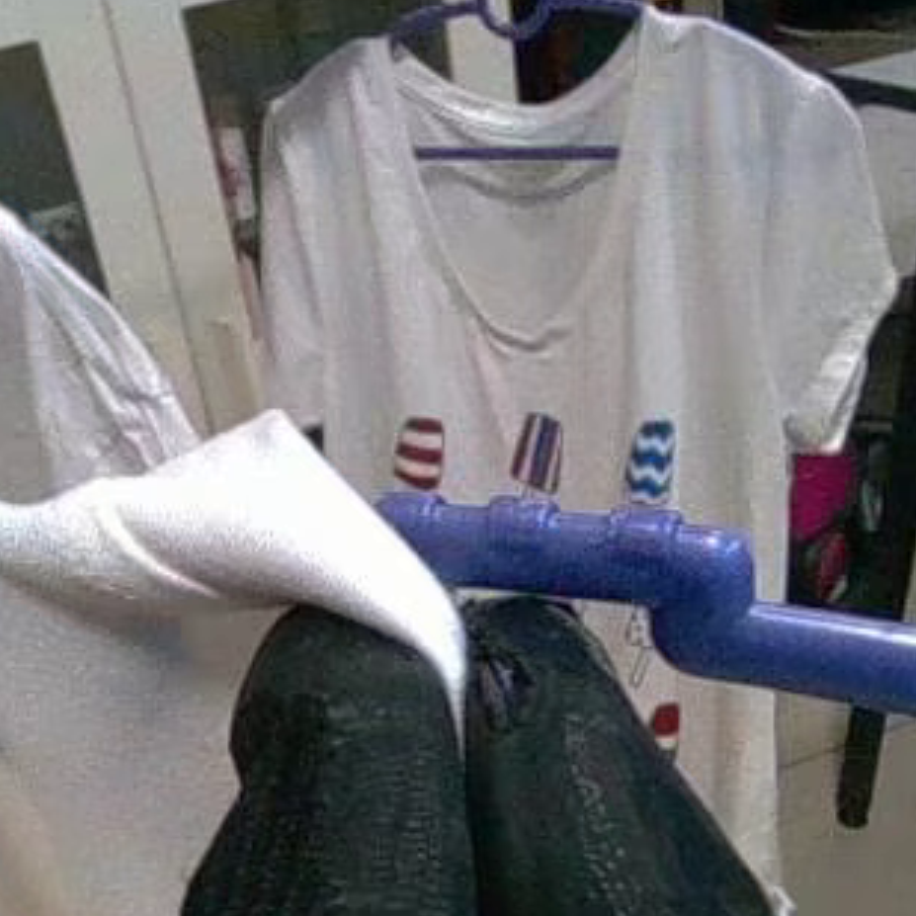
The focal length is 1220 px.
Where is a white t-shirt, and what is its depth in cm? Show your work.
Location: (597, 336)
Edge pixels: (266, 188), (866, 341)
Size in pixels = sqrt((866 - 266)^2 + (341 - 188)^2) = 619 px
Physical size: about 34.2 cm
Distance = focal length * physical size / size in pixels = 1220 * 34.2 / 619 = 67.4 cm
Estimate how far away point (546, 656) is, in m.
0.08
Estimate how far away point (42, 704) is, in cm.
11.9
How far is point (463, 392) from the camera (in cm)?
73.3
